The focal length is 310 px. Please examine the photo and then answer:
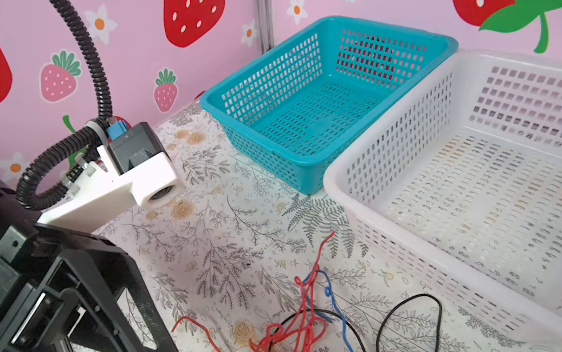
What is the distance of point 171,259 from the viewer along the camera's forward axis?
43.5 centimetres

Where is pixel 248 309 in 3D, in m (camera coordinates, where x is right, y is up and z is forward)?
(-0.044, -0.158, 0.382)

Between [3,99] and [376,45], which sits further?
[376,45]

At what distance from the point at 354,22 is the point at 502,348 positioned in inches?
21.21

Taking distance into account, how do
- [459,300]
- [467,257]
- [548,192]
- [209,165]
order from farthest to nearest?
[209,165]
[548,192]
[467,257]
[459,300]

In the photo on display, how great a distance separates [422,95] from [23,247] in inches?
19.27

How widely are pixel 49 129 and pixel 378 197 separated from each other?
0.615m

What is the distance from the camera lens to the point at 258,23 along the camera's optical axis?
0.866 m

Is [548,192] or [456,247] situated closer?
[456,247]

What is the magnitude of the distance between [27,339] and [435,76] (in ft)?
1.772

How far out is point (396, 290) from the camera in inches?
15.58

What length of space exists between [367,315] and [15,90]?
2.154ft

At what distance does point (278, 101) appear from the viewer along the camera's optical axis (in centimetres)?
65.9

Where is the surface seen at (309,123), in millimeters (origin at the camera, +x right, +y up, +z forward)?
(45, 91, 625)

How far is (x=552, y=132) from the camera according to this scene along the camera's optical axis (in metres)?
0.515

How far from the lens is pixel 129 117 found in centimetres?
68.0

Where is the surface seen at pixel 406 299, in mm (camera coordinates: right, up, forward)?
(138, -135, 385)

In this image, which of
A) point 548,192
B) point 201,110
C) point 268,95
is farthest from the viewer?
point 201,110

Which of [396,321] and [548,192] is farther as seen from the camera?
[548,192]

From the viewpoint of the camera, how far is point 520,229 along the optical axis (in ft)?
1.443

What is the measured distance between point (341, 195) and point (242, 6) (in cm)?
63.2

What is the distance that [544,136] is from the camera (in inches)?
20.39

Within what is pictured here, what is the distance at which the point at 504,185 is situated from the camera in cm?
48.8
